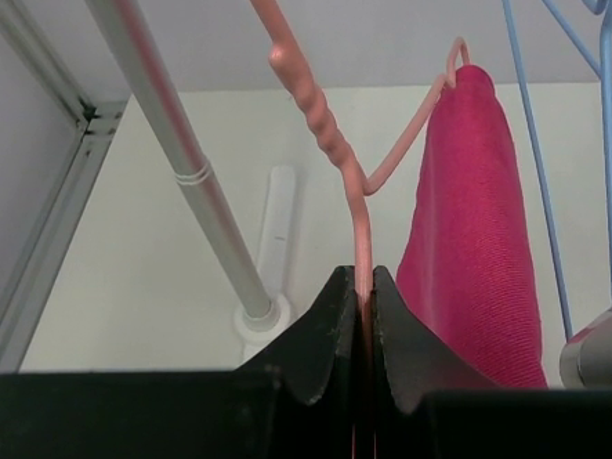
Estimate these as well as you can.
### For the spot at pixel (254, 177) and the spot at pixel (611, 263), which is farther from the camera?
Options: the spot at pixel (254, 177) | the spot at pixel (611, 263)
the spot at pixel (254, 177)

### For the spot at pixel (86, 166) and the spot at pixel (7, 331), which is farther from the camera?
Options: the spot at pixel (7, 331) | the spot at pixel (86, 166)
the spot at pixel (86, 166)

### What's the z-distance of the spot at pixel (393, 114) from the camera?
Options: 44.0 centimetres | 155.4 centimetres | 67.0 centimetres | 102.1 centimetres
67.0 centimetres

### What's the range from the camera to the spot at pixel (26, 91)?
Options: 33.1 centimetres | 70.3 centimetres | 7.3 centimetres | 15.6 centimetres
70.3 centimetres

